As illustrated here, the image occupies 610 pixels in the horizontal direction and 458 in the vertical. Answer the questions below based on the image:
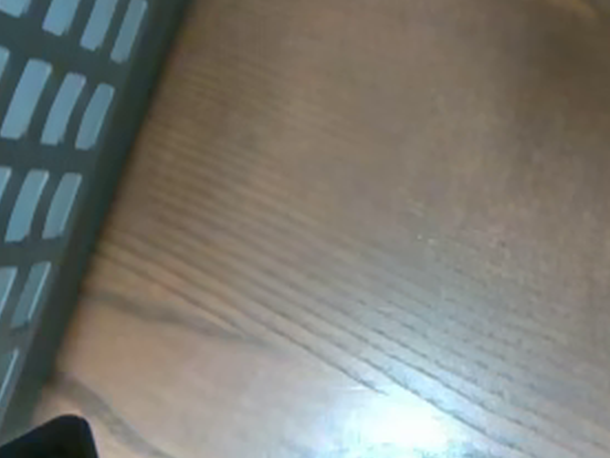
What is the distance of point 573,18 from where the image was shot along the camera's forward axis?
0.932 feet

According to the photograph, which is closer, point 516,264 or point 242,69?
point 516,264

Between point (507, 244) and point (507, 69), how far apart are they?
74 millimetres

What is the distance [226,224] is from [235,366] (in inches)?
2.44

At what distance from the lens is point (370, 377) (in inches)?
12.12

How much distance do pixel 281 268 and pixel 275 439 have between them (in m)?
0.073

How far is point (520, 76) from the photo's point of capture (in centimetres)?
29.0

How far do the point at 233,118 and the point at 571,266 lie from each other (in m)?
0.161

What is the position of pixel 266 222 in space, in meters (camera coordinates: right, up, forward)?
(-0.015, 0.003, 0.323)

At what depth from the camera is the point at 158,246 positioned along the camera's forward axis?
0.338m

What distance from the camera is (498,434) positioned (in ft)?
0.954

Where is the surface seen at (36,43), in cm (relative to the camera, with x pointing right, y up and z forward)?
(-8.1, 5.8, 23.7)

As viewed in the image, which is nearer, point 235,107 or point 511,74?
point 511,74

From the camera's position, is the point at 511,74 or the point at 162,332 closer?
the point at 511,74

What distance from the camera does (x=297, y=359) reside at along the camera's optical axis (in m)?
0.318

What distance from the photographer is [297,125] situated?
320 mm

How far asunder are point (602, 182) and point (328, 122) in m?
0.120

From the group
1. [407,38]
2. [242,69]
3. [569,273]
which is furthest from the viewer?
[242,69]

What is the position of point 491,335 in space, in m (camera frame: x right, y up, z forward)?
(0.078, -0.044, 0.292)

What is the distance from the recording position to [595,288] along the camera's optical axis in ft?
0.918

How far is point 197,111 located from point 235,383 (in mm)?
122

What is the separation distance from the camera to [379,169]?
30.8 centimetres

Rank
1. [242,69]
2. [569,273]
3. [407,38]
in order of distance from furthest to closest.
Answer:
[242,69], [407,38], [569,273]
